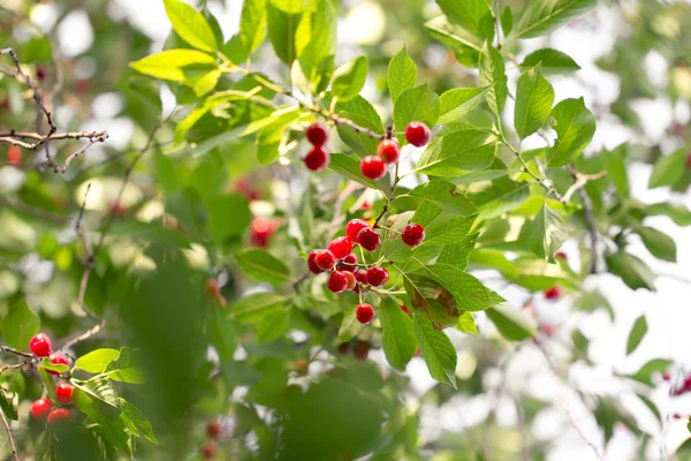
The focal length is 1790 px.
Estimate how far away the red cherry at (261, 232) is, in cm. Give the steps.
Edge pixels: (263, 216), (263, 248)
Actual size ≈ 3.6 cm
Size in pixels = 248 − 216 = 32 px
Depth = focal length × actual size ÷ size in pixels = 1790 × 3.6 ÷ 32 = 201.4 cm
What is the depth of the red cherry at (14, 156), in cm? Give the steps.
Edge pixels: (14, 145), (14, 165)
Actual size ≈ 2.3 cm
Size in pixels = 165 − 145 = 20 px
Depth = focal length × actual size ÷ size in pixels = 1790 × 2.3 ÷ 20 = 205.8 cm
